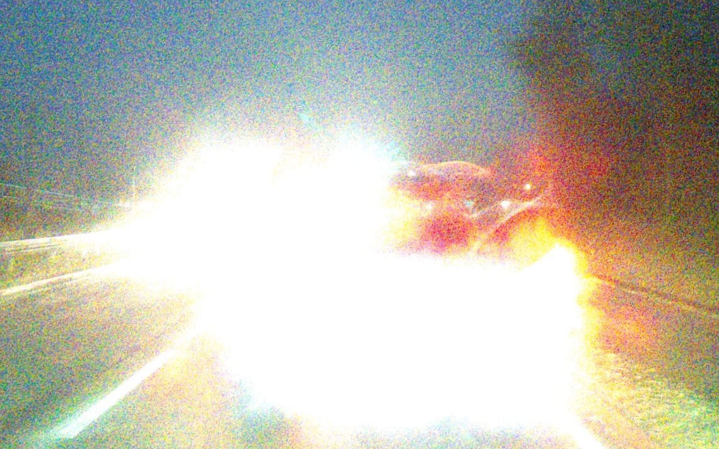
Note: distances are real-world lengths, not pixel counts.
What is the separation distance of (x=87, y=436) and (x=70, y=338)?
16.2 ft

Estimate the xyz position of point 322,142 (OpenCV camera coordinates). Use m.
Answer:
(-0.21, -0.45, 5.88)

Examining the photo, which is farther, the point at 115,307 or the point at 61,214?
the point at 61,214

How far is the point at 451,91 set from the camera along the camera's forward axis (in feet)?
19.2

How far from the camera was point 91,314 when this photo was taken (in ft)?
47.0

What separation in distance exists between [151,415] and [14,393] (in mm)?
1504

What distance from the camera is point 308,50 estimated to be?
5.89 metres

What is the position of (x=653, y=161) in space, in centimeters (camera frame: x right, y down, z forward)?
(849, -175, 2923)

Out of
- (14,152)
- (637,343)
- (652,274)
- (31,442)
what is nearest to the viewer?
(31,442)

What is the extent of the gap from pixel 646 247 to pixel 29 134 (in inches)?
785

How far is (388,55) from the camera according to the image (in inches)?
233

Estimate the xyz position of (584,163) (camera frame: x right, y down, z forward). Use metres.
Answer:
(8.55, -2.21, 38.45)

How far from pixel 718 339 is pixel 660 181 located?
17398mm

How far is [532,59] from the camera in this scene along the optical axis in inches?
1608

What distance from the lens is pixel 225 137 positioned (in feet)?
19.3

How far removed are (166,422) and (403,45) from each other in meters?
3.30

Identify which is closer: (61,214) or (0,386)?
(0,386)

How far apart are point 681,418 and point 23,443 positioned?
4480 mm

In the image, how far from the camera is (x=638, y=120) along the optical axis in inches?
1294

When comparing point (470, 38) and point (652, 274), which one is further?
point (652, 274)

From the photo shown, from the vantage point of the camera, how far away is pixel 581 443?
723 cm

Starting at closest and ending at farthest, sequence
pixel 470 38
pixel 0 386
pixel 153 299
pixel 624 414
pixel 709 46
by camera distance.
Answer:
1. pixel 470 38
2. pixel 624 414
3. pixel 0 386
4. pixel 153 299
5. pixel 709 46

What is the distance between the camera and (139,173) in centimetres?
3136
